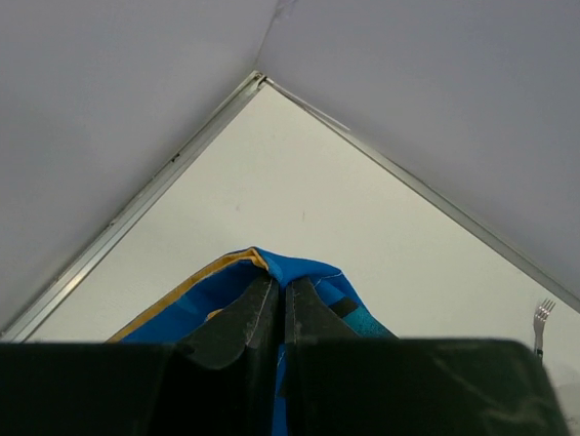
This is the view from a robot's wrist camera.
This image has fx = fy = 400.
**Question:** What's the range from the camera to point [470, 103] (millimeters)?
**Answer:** Close to 610 mm.

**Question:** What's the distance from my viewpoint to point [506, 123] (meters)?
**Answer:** It's roughly 0.604 m from the lens.

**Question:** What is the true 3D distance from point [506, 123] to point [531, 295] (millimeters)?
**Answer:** It comes to 351 mm.

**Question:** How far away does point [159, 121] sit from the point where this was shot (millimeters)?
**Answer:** Somewhere near 548 mm.

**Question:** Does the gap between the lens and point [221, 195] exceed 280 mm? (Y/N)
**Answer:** Y

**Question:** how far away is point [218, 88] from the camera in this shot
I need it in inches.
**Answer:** I'd estimate 26.2 in.

